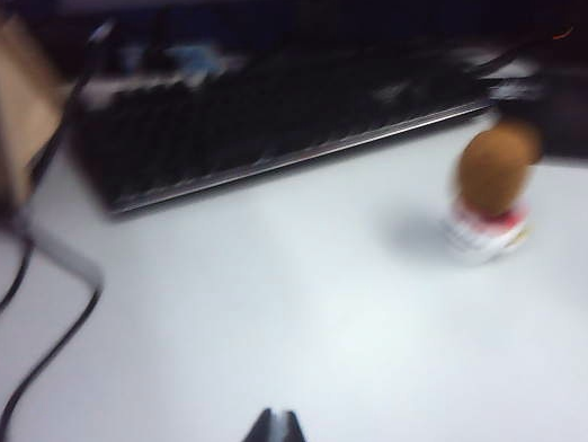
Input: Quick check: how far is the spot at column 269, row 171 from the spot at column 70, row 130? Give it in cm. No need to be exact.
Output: Approximately 17 cm.
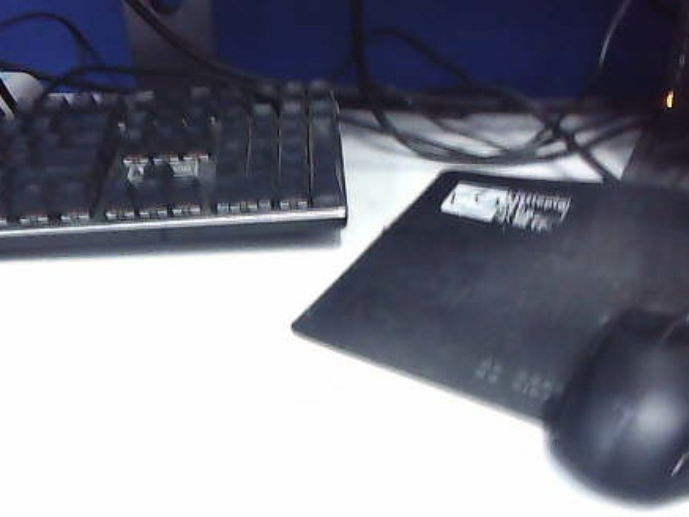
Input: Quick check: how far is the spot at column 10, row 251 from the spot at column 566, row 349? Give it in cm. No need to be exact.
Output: Approximately 32 cm.
